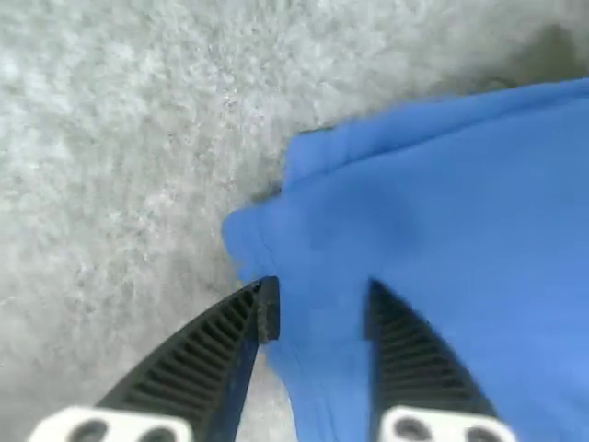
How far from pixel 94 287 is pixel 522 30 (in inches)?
7.98

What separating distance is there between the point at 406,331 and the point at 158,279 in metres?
0.119

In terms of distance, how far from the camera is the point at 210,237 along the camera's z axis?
0.585 feet

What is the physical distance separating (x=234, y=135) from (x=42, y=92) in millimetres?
71

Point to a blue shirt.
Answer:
[442, 238]

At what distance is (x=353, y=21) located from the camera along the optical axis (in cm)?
14.9

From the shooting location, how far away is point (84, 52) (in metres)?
0.149

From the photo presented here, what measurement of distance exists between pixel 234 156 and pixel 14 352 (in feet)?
0.468

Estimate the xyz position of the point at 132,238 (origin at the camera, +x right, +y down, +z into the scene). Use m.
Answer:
(-0.072, 0.007, 0.177)

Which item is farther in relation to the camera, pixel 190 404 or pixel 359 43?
pixel 359 43

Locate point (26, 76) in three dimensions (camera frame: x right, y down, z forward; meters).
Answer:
(-0.101, -0.053, 0.151)

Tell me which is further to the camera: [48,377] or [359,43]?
[48,377]

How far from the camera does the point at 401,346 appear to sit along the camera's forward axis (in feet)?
0.329

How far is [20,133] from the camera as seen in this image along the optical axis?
0.159m

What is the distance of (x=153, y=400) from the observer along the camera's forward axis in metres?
0.082

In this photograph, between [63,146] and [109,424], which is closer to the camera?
[109,424]

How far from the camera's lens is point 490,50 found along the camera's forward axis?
15.6cm

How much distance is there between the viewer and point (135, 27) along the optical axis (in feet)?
0.481
